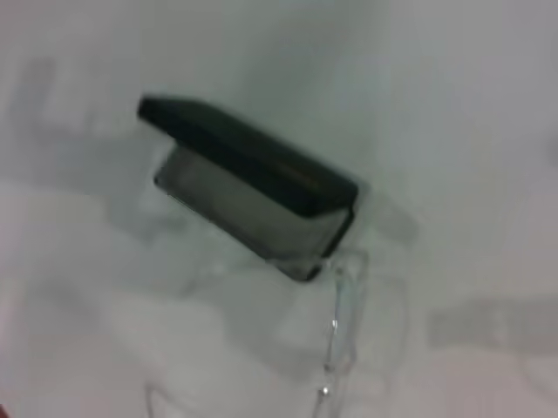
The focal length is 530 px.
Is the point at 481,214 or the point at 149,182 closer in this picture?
the point at 481,214

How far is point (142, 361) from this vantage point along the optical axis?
417mm

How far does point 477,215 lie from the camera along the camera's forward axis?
0.35 meters

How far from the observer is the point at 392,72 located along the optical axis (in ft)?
1.32

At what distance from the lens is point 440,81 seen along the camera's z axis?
1.275ft

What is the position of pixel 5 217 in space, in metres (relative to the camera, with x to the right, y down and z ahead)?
(-0.257, 0.006, 0.490)

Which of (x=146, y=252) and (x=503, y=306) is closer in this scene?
(x=503, y=306)

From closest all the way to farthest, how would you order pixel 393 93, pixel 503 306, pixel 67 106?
pixel 503 306 → pixel 393 93 → pixel 67 106

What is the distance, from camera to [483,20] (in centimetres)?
39.3

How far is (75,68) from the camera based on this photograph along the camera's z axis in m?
0.52

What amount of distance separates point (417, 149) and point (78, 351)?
0.32 m

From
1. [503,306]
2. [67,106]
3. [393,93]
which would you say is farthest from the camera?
[67,106]

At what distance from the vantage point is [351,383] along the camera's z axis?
0.35 meters

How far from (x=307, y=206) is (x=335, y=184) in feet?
0.15

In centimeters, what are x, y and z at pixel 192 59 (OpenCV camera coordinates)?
(-8.3, -13.5, 47.5)

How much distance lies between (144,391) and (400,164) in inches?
10.33

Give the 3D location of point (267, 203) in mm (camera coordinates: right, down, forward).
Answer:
(-14, -5, 403)

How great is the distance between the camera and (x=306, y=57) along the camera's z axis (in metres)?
0.43

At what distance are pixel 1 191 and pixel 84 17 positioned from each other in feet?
0.63

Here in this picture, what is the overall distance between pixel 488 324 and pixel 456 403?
0.05m

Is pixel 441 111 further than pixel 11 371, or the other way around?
pixel 11 371

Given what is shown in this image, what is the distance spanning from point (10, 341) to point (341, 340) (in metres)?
0.30

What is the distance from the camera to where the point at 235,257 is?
404mm
